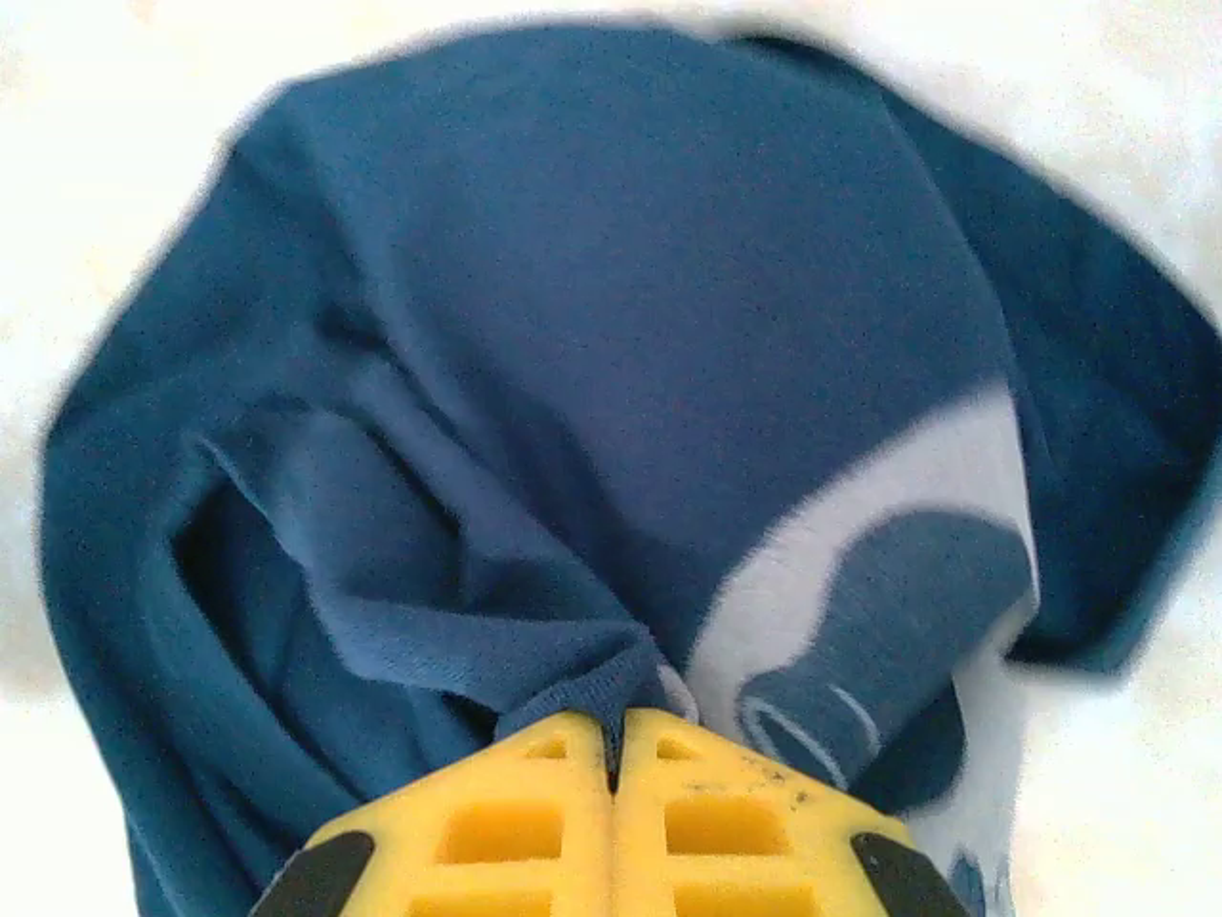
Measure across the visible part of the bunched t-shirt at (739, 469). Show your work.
Actual span ~ 33.7 cm
Edges: (42, 469), (1207, 469)
Span in the image = 1207 - 42 = 1165 px
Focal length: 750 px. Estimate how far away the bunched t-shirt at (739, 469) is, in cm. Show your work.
Depth = focal length * actual span / span in the image = 750 * 33.7 / 1165 = 21.7 cm
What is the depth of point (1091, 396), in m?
0.188
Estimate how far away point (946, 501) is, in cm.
16.5
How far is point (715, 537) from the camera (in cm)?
18.2
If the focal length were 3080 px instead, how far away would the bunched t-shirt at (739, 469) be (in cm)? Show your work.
Depth = focal length * actual span / span in the image = 3080 * 33.7 / 1165 = 89.1 cm
